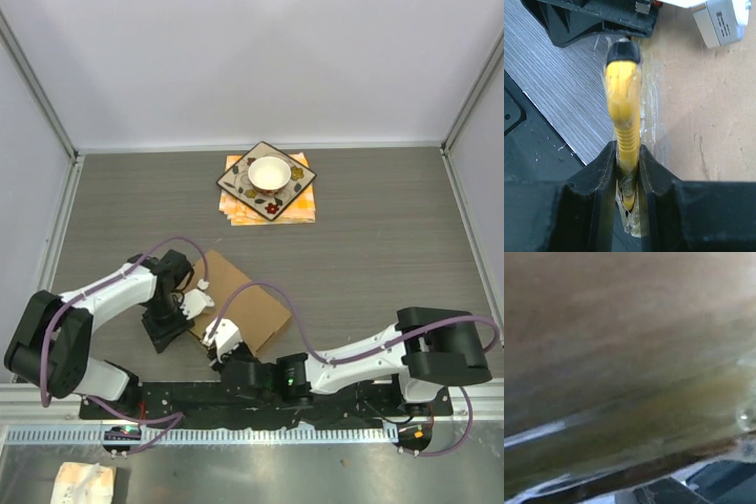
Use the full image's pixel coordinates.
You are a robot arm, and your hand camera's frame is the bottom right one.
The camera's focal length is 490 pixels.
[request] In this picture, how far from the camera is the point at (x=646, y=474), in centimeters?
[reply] Roughly 9.6 centimeters.
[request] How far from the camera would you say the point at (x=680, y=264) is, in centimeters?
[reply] Roughly 6.5 centimeters.
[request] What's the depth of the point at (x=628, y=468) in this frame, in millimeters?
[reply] Roughly 93 millimeters.
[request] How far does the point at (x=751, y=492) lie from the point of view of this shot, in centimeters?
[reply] Roughly 23.0 centimeters.
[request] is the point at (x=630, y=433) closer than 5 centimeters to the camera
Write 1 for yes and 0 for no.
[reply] 0
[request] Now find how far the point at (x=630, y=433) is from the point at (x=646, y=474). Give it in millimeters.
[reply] Roughly 14 millimeters.
